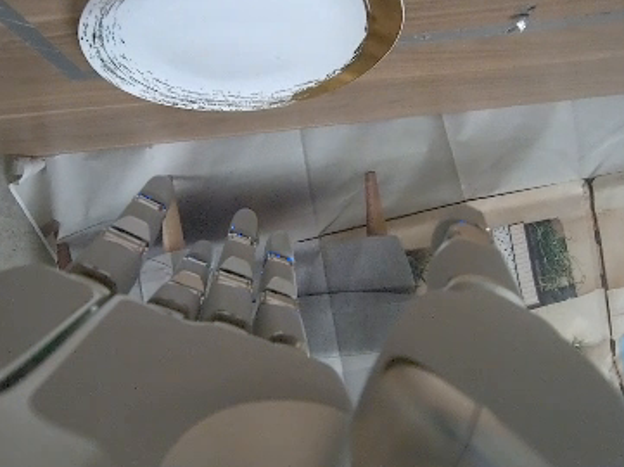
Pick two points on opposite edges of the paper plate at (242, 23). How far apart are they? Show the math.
True size ≈ 24.3 cm
Edge pixels: (80, 23), (401, 23)
Apparent size = 401 - 80 = 321 px
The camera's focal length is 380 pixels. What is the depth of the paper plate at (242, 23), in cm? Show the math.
Depth = focal length × true size / apparent size = 380 × 24.3 / 321 = 28.8 cm
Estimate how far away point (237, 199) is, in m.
0.651
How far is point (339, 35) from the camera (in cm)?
34.5
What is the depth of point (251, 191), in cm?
65.2
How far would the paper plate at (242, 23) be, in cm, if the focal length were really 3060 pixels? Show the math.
Depth = focal length × true size / apparent size = 3060 × 24.3 / 321 = 231.6 cm
